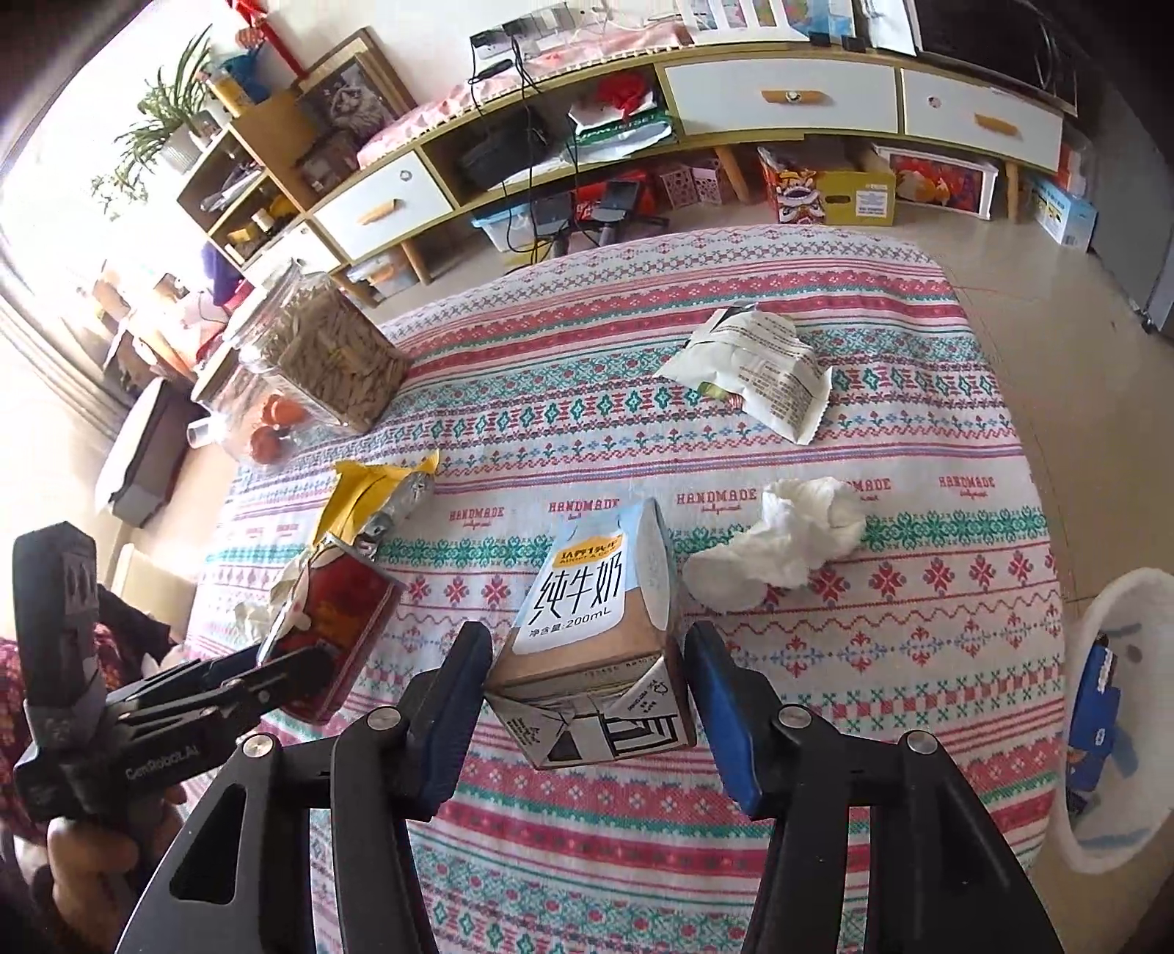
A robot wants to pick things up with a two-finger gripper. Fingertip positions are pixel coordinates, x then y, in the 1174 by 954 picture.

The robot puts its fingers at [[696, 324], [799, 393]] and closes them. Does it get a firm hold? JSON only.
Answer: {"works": false, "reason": "slips"}

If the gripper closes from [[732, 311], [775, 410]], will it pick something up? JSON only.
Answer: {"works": false, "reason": "finger_hits_object"}

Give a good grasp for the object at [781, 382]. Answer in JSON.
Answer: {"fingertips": [[724, 413], [789, 313]]}

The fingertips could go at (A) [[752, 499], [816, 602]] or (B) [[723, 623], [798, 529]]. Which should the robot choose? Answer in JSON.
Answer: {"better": "A", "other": "slips"}

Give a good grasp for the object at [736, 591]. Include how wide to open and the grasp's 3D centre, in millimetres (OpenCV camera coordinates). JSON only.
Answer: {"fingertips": [[738, 501], [822, 608]], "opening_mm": 62, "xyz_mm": [82, 16, 184]}

